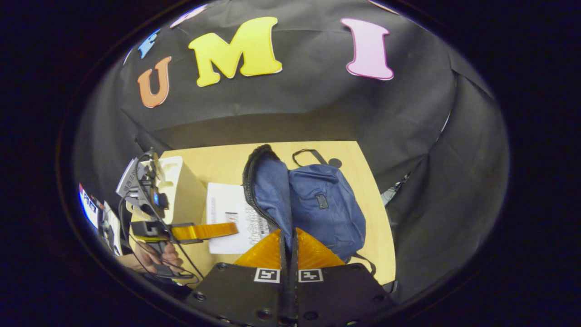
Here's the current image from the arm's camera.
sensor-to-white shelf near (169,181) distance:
29.4 cm
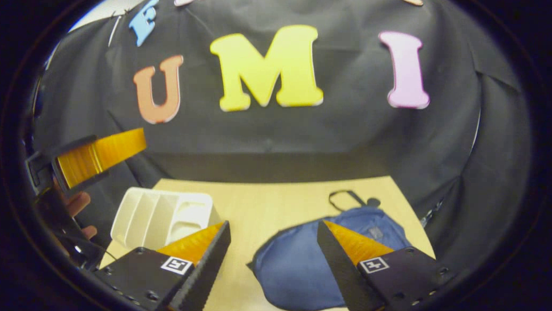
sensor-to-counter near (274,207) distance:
55.5 cm
